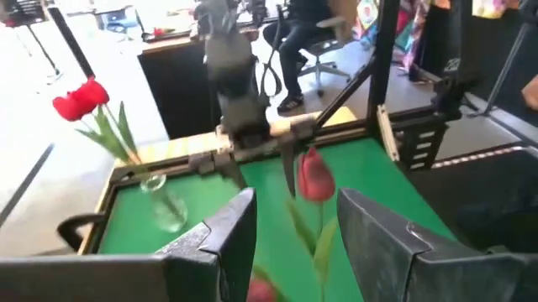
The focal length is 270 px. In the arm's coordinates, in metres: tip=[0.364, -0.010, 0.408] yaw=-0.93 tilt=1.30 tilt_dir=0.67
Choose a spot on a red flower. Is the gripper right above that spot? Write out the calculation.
Red flower: at (314, 177)
Where the gripper would land: below the picture
Error right in the picture ≈ 0.019 m
Error up in the picture ≈ 0.103 m
Picture right, in the arm's axes = (cos(yaw), sin(yaw)) = (cos(-0.93), sin(-0.93)) = (0.598, -0.802)
Picture up, in the arm's axes = (-sin(yaw), cos(yaw)) = (0.802, 0.598)
Move = error right × picture right + error up × picture up = 0.019 × (0.598, -0.802) + 0.103 × (0.802, 0.598) = (0.094, 0.046) m
Target = tip + move = (0.364, -0.010) + (0.094, 0.046) = (0.458, 0.036) m
Distance to move = √(0.094² + 0.046²) = 0.105 m
Lined up (within 0.02 m)? 0.105 ≥ 0.02, so no
